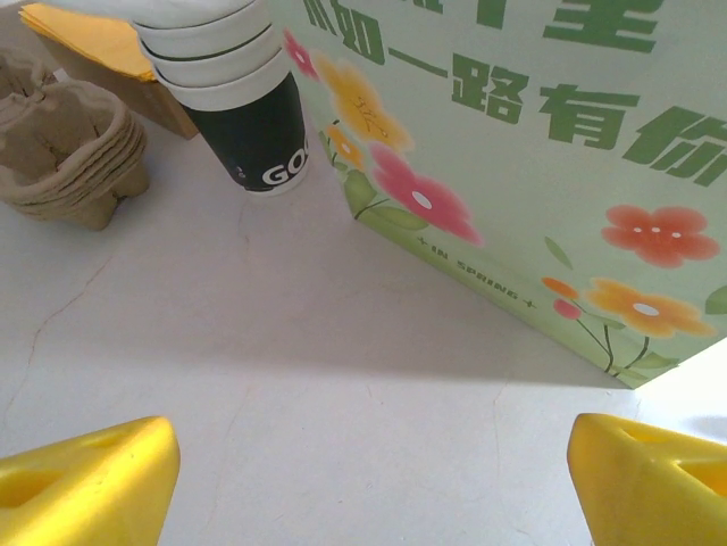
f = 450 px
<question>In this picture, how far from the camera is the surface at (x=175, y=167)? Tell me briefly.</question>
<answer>Around 382 mm.</answer>
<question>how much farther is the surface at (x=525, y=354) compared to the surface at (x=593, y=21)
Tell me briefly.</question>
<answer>Approximately 170 mm.</answer>
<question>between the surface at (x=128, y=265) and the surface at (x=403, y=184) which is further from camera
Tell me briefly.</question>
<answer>The surface at (x=128, y=265) is the more distant one.</answer>
